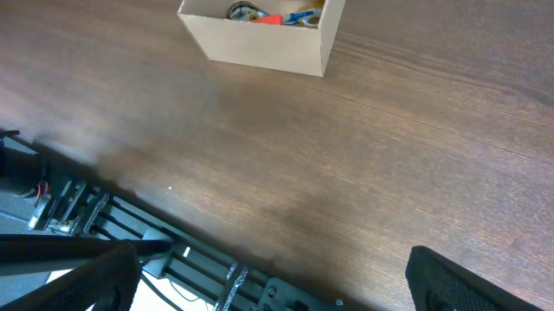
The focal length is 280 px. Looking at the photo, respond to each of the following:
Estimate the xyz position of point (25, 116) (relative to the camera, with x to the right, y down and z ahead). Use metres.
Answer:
(-0.459, -0.071, 0.512)

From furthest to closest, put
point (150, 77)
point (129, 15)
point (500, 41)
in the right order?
point (129, 15), point (150, 77), point (500, 41)

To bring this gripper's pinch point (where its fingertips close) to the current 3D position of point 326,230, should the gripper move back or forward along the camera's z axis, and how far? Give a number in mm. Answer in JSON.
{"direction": "forward", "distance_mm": 252}

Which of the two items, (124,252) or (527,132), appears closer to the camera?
(124,252)

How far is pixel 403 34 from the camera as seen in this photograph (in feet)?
1.317

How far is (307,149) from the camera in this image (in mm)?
382

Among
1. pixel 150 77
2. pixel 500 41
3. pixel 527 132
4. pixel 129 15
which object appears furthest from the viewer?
pixel 129 15

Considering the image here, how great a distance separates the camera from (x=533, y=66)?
1.151ft

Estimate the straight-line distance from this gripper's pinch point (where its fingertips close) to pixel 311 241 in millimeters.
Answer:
266

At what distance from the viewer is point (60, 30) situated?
0.562 m

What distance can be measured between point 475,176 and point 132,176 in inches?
18.27

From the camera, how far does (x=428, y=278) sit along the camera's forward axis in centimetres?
8.2

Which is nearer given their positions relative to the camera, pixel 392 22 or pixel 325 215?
pixel 325 215

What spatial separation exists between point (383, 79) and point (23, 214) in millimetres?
580

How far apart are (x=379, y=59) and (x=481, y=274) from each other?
293 mm

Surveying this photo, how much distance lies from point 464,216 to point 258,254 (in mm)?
247

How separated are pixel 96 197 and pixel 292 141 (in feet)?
0.964

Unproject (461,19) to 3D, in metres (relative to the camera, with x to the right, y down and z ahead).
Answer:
(0.263, -0.190, 0.390)

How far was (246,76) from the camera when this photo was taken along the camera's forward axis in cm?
43.7

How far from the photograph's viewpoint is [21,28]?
0.589 metres

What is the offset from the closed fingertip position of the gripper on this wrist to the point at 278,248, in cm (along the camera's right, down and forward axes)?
(0.5, 8.3, 25.8)

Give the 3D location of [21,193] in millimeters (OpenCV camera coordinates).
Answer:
(-365, 56, 401)

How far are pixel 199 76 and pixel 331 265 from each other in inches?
13.51

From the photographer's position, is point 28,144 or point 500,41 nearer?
point 500,41

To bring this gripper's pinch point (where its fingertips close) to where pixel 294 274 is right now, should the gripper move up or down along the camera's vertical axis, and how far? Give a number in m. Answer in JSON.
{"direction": "down", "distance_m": 0.111}

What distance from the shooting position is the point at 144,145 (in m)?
0.439

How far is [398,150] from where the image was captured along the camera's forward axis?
14.02 inches
